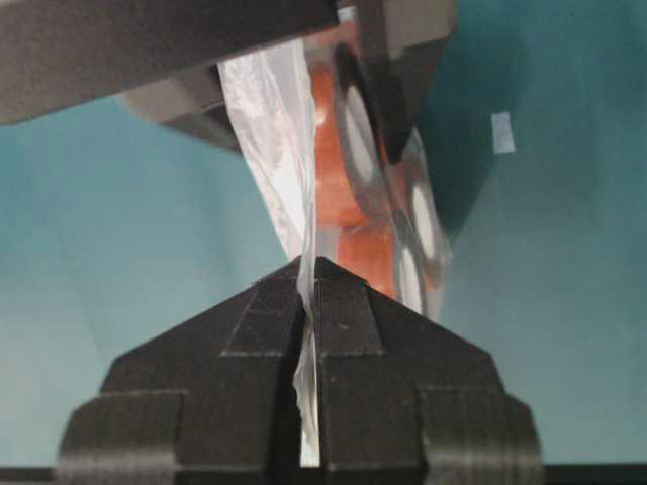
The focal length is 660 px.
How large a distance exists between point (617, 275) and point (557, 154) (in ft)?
0.217

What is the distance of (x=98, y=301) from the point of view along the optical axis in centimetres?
38.5

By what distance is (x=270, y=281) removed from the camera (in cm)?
13.0

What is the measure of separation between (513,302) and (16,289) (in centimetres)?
28.7

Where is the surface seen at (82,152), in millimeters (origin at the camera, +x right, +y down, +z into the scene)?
(-126, -53, 349)

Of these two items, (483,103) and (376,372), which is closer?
(376,372)

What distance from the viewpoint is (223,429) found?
0.078 metres

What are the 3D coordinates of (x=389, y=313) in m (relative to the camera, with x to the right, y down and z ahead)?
(0.012, 0.010, 0.108)

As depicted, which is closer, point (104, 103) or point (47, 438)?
point (104, 103)

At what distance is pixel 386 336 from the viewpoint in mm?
97

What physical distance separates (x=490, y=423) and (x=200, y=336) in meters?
0.044

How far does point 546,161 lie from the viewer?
0.295 m

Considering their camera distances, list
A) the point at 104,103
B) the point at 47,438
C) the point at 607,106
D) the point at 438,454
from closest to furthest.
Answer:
1. the point at 438,454
2. the point at 607,106
3. the point at 104,103
4. the point at 47,438

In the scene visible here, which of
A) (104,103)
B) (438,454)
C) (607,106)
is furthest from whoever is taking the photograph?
(104,103)

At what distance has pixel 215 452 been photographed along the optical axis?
0.255ft

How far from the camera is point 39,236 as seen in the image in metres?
0.376

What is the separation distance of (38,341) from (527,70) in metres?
0.321

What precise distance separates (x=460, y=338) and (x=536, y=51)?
0.220m

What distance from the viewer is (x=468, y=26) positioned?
281 millimetres

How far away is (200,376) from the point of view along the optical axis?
8.5 centimetres

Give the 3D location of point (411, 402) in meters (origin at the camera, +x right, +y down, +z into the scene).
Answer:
(0.011, 0.018, 0.079)

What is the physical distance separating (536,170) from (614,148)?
0.110ft

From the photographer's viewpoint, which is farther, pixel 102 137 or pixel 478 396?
pixel 102 137
